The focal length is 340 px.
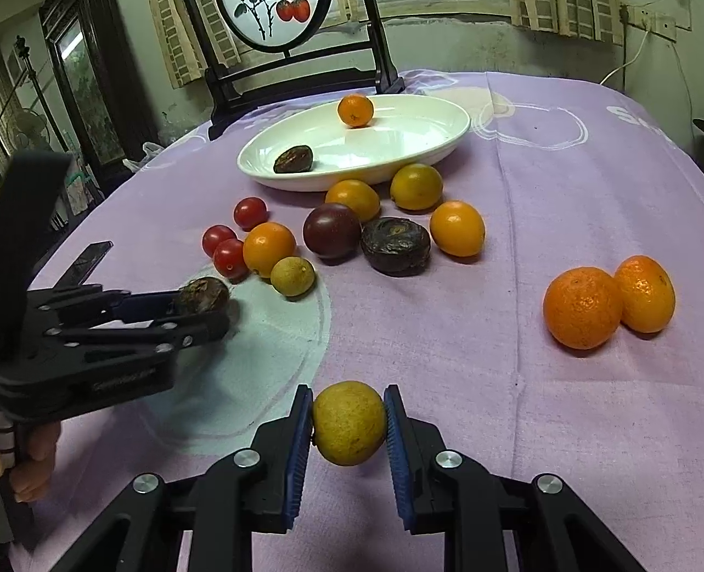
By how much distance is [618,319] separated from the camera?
0.127 meters

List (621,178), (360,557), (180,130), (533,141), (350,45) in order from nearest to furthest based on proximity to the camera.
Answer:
(360,557), (621,178), (533,141), (350,45), (180,130)

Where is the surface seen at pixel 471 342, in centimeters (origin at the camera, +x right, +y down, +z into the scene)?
(6.3, 2.9, 16.8)

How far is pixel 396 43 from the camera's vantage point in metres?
0.922

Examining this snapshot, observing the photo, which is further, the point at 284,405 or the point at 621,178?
the point at 621,178

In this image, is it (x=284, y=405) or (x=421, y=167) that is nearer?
(x=284, y=405)

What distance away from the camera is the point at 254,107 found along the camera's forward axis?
648 mm

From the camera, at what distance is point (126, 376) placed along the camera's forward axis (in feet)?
0.363

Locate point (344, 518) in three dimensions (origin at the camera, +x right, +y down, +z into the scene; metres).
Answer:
(-0.003, 0.097, 0.118)

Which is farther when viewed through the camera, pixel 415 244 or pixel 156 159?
pixel 156 159

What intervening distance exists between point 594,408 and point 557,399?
0.021 meters

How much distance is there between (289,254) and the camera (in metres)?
0.228

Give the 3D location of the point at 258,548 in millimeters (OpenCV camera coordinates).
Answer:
(-42, 115, 112)

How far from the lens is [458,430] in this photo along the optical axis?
0.445 ft

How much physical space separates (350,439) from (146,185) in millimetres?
557

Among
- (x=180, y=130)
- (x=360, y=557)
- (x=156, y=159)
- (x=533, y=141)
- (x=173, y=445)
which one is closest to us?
(x=360, y=557)

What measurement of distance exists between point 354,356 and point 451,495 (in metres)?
0.116

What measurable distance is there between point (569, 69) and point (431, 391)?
117.1 cm

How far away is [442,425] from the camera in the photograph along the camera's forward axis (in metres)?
0.139

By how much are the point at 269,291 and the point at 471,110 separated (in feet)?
1.148

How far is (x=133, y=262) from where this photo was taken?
313 millimetres

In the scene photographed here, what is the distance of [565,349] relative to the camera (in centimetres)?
14.9

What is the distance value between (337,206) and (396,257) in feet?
0.180
